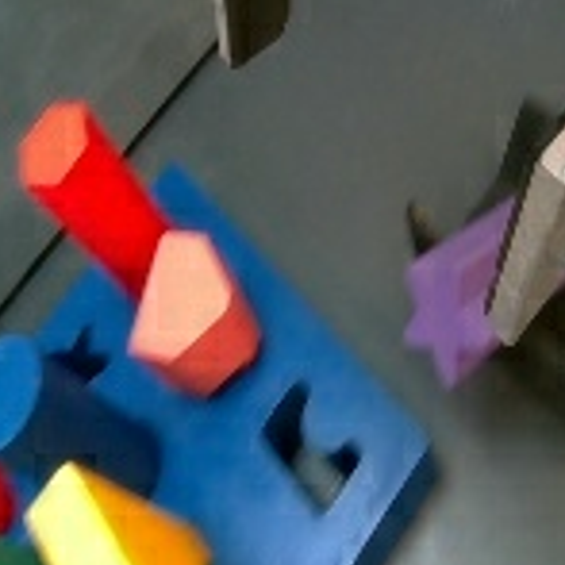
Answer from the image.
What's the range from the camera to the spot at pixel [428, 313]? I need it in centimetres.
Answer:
25.4
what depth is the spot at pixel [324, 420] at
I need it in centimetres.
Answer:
31.7
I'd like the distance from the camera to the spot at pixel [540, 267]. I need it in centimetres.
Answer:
11.3
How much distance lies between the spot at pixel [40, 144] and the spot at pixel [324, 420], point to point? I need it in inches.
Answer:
7.0
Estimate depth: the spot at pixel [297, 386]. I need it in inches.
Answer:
13.1
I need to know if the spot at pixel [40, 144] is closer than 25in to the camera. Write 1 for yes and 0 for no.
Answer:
1
